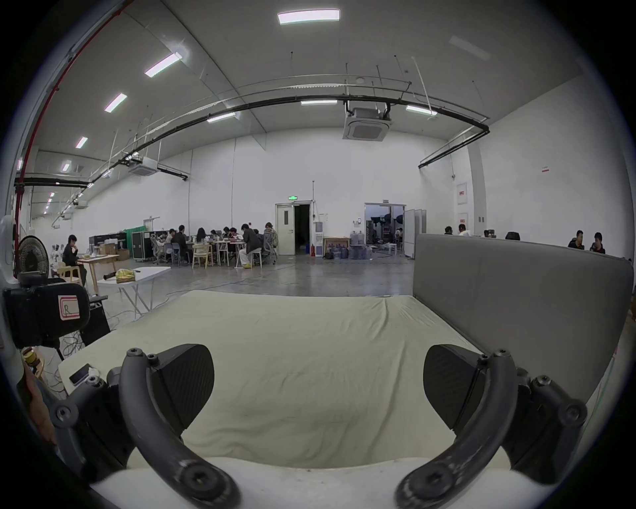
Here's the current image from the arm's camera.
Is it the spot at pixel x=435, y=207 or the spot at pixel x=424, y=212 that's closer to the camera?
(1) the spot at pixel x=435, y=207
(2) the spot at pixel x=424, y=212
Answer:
2
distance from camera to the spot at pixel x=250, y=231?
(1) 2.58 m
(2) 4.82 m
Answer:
2
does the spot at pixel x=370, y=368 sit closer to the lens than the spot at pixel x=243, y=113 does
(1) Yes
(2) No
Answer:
1
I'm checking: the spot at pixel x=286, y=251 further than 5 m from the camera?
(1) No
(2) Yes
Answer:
2
